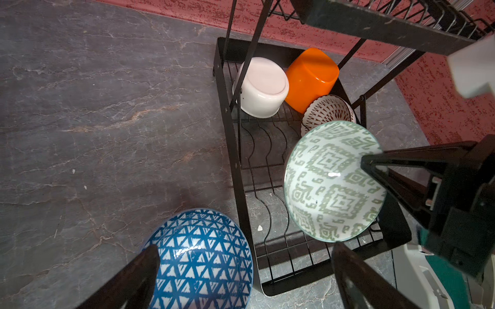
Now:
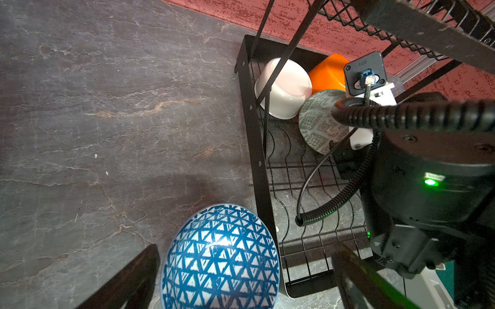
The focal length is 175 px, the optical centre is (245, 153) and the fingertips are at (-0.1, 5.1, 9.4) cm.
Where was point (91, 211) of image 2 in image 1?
[71, 226]
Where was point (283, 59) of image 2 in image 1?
[245, 60]
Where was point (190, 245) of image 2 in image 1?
[166, 251]
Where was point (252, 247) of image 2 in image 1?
[229, 248]
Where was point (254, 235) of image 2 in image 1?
[230, 237]
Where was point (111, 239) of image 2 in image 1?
[91, 251]
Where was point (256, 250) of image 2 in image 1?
[233, 251]
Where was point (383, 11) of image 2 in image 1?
[321, 12]
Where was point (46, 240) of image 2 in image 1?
[26, 258]
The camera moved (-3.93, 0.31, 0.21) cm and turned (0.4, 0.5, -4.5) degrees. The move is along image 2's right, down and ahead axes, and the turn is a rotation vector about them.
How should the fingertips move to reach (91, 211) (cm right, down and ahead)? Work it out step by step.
Match in image 1: (71, 226)
Lens distortion: small
Without the rotation = (71, 226) rotated by (-0.4, -0.5, 4.5) degrees = (62, 214)
Shift in x = 62 - 91 = -29 px
Pixels from centre = 62 - 245 = -183 px
Depth = (focal length * move right - pixels from centre * move ahead) / shift = (175 * (-3.93) - (-183) * 0.21) / (-29) = (-687.75 - (-38.43)) / (-29) = -649.32 / (-29) = 22.4 cm
Right of the camera ~ -19.8 cm
Down from the camera ~ 7.0 cm
Offset = (right, down, depth) - fingertips = (-19.8, 7.0, 22.4) - (-0.1, 5.1, 9.4) = (-19.7, 1.9, 13.0) cm
If I closed now, would that point be between the fingertips? no
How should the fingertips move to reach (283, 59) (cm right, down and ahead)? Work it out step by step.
Match in image 1: (245, 60)
Lens distortion: small
Without the rotation = (245, 60) rotated by (-0.4, -0.5, 4.5) degrees = (251, 62)
Shift in x = 251 - 283 = -32 px
Pixels from centre = 251 - 245 = 6 px
Depth = (focal length * move right - pixels from centre * move ahead) / shift = (175 * (-3.93) - 6 * 0.21) / (-32) = (-687.75 - 1.26) / (-32) = -689.01 / (-32) = 21.5 cm
Right of the camera ~ 4.7 cm
Down from the camera ~ -10.8 cm
Offset = (right, down, depth) - fingertips = (4.7, -10.8, 21.5) - (-0.1, 5.1, 9.4) = (4.8, -15.9, 12.1) cm
If I closed now, would that point be between the fingertips? no
